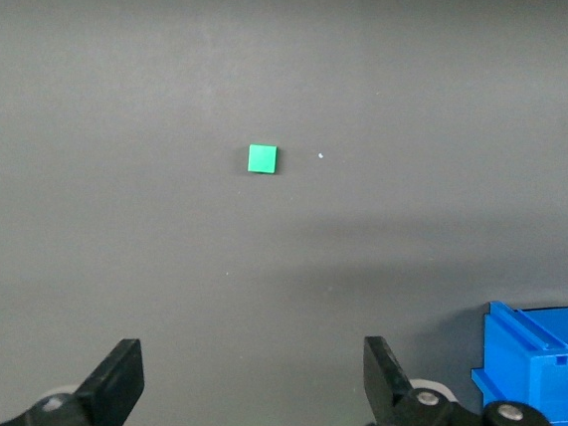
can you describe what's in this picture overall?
a small green block sits on a plain grey surface, with a blue plastic bin partly in view at the lower right. two black gripper fingers poke in from the bottom edge. there are also a few tiny light specks on the surface.
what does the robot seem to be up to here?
it looks like it's getting ready to pick up the green block, maybe to put it in the blue bin.
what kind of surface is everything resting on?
a plain grey flat surface
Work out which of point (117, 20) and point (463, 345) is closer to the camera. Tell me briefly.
The nearer one is point (117, 20).
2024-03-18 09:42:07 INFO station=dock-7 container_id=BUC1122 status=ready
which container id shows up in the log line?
BUC1122
